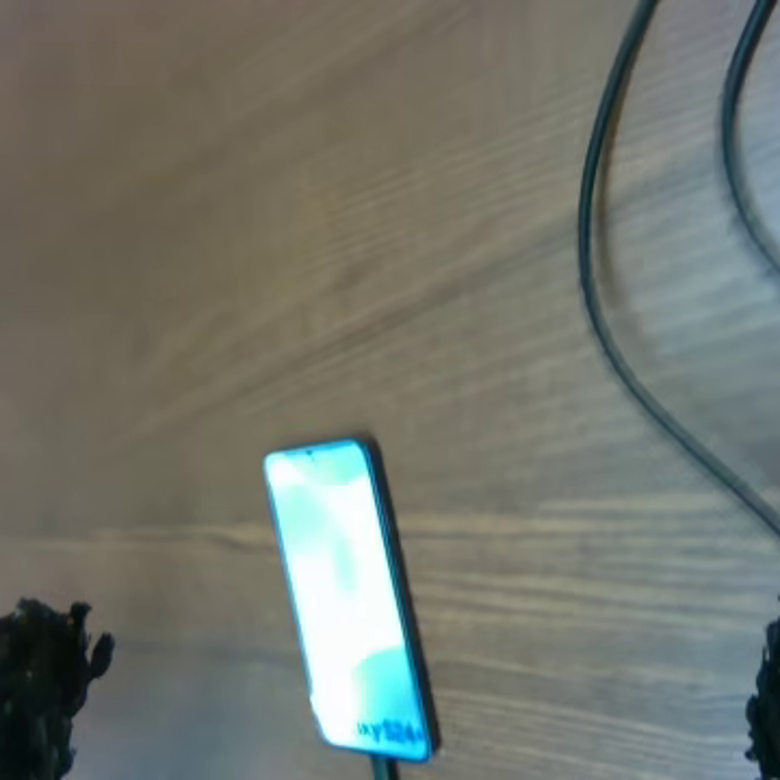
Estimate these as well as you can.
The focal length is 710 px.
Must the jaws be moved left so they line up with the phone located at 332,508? yes
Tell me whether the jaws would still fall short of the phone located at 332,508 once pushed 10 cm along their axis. yes
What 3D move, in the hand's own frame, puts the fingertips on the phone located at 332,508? left by 4.9 cm, down by 12.9 cm and forward by 22.0 cm
